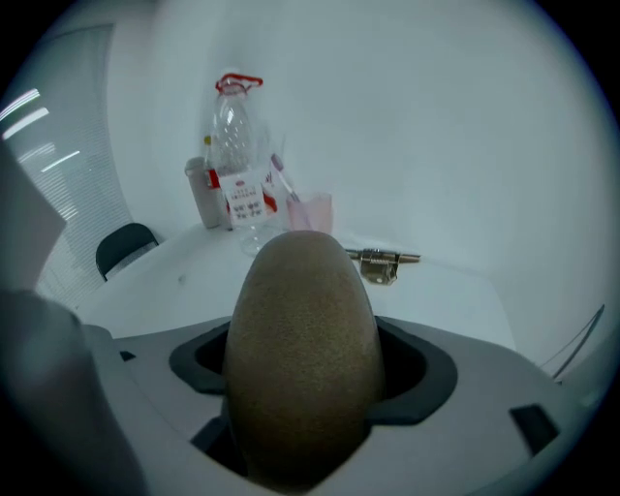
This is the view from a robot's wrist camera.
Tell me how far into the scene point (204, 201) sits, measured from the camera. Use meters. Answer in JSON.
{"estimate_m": 0.374}

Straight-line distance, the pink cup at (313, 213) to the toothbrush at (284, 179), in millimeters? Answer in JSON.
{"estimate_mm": 91}

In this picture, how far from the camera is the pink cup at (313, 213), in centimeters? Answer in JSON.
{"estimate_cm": 24.9}

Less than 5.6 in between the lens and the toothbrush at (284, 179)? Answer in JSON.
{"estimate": false}

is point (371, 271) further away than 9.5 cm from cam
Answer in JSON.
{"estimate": true}

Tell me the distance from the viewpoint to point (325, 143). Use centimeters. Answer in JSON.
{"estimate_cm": 23.0}

